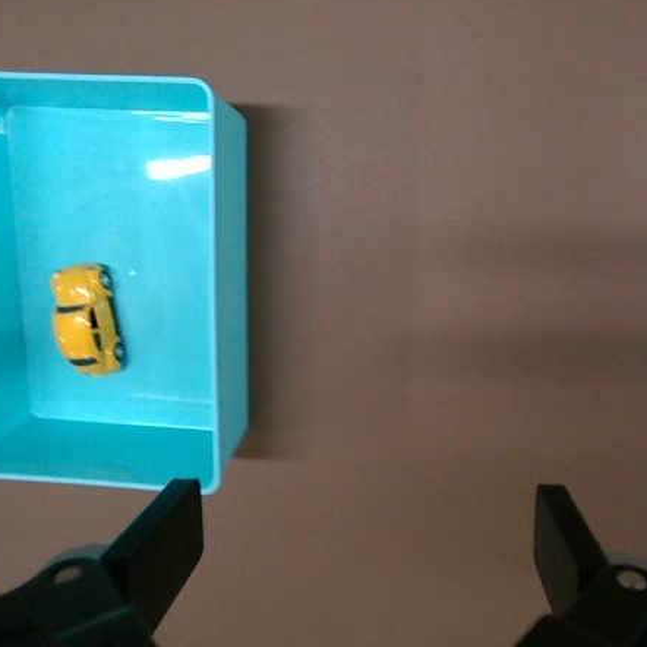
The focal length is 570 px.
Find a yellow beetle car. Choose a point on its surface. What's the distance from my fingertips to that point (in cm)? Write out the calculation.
Where the fingertips would meet: at (370, 516), depth ≈ 16.4 cm
Yellow beetle car: at (90, 346), depth ≈ 51.2 cm
Ahead = object depth − fingertip depth = 51.2 − 16.4 = 34.8 cm
Right of the fingertips ≈ -27.6 cm
Down from the fingertips ≈ -2.2 cm
Total distance = √(ahead² + right² + down²) = √(34.8² + (-27.6)² + (-2.2)²) = 44.5 cm
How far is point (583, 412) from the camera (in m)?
0.534
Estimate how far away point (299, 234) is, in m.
0.519
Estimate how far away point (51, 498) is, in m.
0.583
